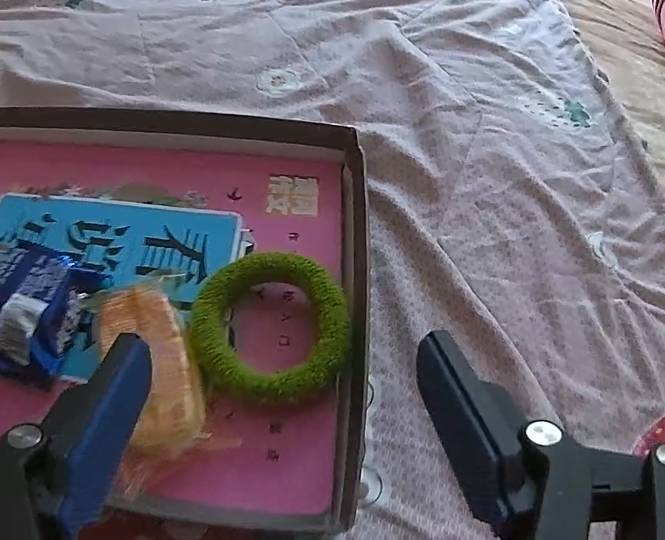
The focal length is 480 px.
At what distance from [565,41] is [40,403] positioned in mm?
603

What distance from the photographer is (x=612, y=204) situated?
318mm

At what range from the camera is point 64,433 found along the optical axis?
0.076 m

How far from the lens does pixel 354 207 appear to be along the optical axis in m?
0.272

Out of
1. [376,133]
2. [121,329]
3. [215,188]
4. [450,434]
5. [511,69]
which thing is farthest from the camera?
[511,69]

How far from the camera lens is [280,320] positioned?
9.47 inches

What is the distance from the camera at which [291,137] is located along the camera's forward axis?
0.300 m

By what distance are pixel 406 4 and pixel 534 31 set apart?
6.19 inches

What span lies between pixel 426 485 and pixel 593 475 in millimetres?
139

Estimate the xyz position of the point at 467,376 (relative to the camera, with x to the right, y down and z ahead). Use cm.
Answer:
(3.0, 2.4, 10.2)

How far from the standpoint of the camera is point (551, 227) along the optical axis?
29.6 cm

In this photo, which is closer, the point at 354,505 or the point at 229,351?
the point at 354,505

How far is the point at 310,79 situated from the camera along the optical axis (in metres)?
0.358

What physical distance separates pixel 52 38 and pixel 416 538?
50.3 centimetres

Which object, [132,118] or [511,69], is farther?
[511,69]

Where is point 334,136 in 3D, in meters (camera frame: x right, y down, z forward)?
(0.002, -0.086, 0.298)

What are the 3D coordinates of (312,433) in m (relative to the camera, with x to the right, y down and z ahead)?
(-0.008, 0.074, 0.207)

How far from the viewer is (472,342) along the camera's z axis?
24.4cm

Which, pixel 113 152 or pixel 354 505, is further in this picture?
pixel 113 152

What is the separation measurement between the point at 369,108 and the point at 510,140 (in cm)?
11.4

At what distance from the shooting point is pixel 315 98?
1.127ft

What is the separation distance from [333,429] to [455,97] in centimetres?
28.0

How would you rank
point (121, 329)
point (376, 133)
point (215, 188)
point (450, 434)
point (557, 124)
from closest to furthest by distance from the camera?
point (450, 434) < point (121, 329) < point (215, 188) < point (376, 133) < point (557, 124)
